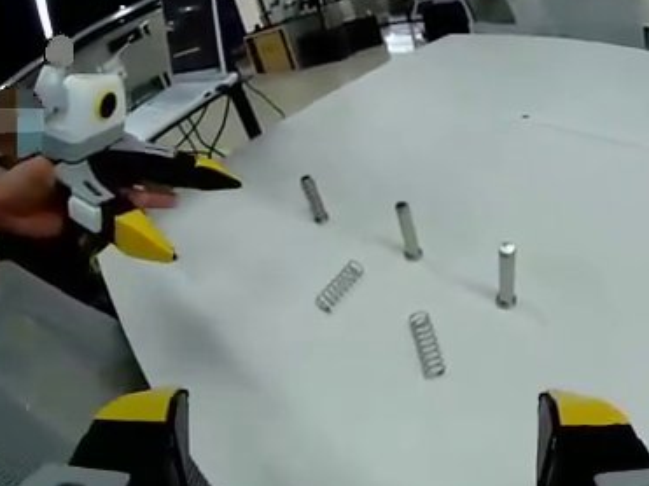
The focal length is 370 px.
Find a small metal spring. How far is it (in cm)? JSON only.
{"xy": [350, 273], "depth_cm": 34.8}
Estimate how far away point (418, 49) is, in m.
1.01
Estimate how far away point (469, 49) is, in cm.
89.6
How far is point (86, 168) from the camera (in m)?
0.23
